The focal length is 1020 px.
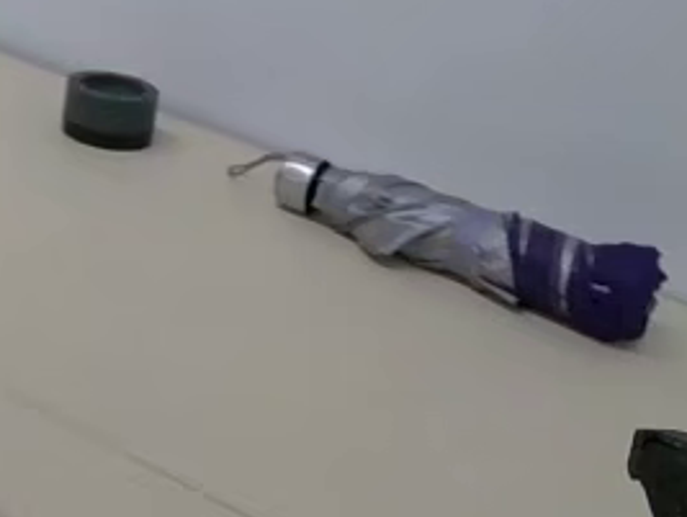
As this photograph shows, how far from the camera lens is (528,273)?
1.972 ft

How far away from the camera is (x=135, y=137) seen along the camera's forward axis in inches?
27.51

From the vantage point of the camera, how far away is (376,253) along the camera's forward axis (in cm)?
62.9

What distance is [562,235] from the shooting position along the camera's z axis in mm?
614

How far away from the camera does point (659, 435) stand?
10.6cm

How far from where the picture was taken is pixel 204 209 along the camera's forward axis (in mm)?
640

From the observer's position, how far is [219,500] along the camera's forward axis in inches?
14.96

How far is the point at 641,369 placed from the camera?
590mm
